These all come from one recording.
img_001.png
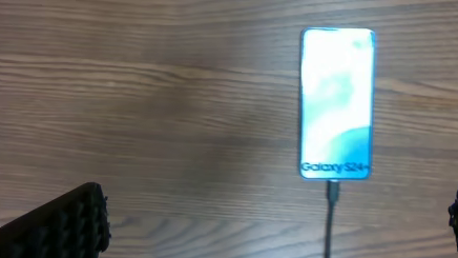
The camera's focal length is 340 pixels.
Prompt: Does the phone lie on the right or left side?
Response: Right.

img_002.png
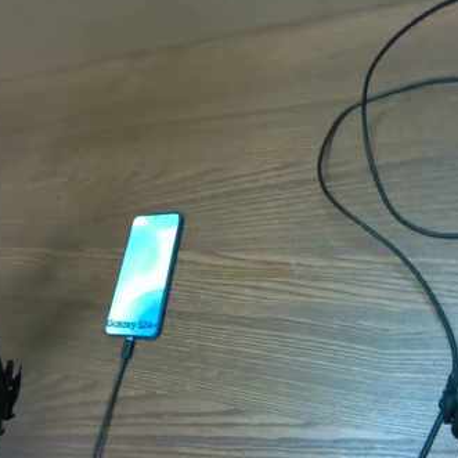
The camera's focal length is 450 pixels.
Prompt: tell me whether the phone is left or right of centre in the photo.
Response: Left.

